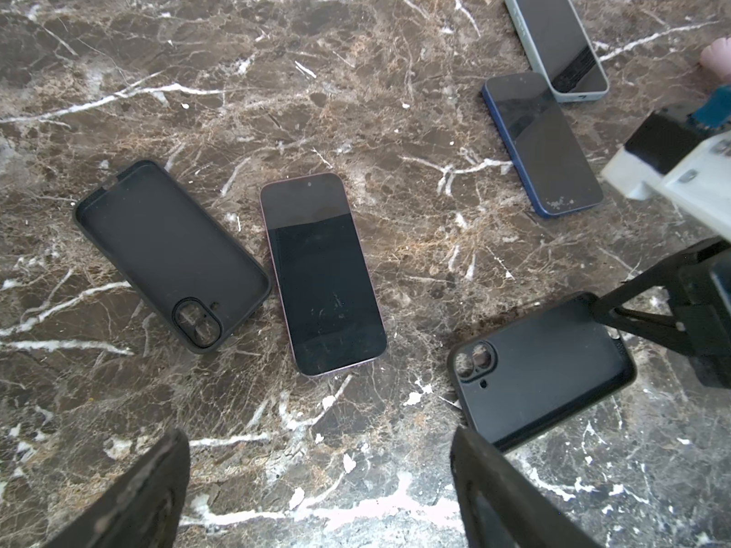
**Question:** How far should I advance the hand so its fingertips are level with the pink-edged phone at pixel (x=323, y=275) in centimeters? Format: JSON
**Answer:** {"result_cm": 15.0}

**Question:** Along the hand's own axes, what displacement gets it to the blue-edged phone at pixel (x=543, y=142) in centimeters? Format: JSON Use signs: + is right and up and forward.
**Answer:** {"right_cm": 22.0, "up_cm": 6.1, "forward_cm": 25.5}

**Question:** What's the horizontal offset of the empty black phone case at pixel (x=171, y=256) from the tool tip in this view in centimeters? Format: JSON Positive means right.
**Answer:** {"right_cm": -11.1}

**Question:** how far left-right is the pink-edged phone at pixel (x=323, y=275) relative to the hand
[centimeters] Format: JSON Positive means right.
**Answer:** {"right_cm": 0.4}

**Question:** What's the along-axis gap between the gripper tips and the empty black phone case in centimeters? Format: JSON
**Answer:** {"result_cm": 15.5}

